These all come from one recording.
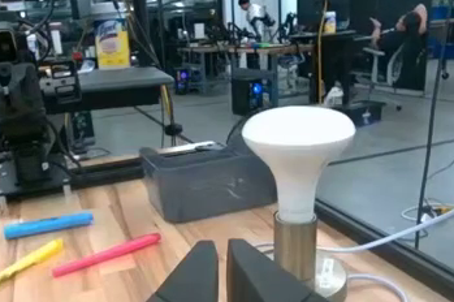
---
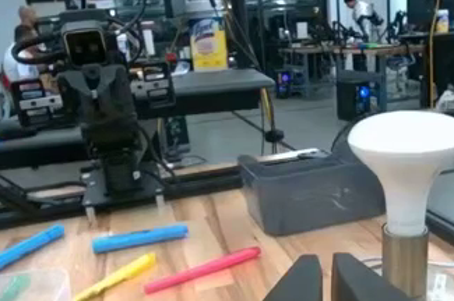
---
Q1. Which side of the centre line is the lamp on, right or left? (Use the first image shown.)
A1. Right

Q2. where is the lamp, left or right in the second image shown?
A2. Right

